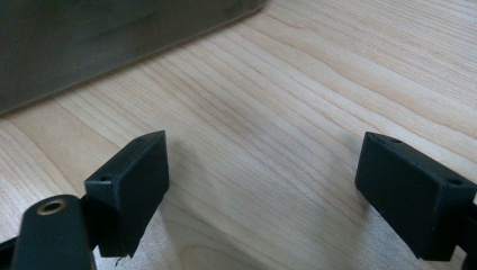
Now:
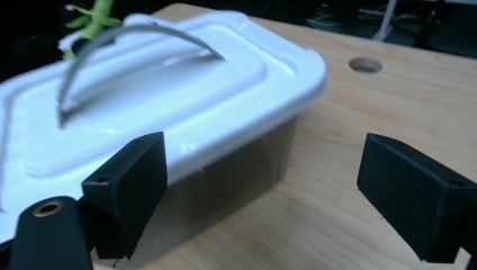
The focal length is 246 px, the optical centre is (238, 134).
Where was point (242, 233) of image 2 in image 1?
[184, 82]
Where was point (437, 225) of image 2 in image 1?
on the gripper
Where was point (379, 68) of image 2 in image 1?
out of view
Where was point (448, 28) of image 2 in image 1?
out of view
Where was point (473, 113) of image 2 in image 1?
out of view
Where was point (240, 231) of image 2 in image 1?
[180, 79]
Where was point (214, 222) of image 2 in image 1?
[135, 64]
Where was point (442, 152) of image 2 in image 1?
out of view
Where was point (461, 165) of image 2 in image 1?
out of view
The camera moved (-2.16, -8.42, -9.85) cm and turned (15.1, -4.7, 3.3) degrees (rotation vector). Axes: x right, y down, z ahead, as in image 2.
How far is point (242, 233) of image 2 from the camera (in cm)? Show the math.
Match in image 1: (184, 82)
Lens distortion: small
With the camera's turn undone = (184, 82) rotated by (-15.1, 4.7, -3.3) degrees = (205, 150)
Parallax in y = 150 − 233 = -83 px
Pixels from centre = 150 − 134 = 16 px
Depth = (focal length × move down − pixels from centre × move ahead) / parallax = (246 × (-8.42) − 16 × (-9.85)) / (-83) = (-2071.32 − (-157.6)) / (-83) = -1913.72 / (-83) = 23.1 cm
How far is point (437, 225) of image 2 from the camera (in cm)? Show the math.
Match in image 1: it moves with the camera, so can't triangulate
Depth ≈ 6.3 cm
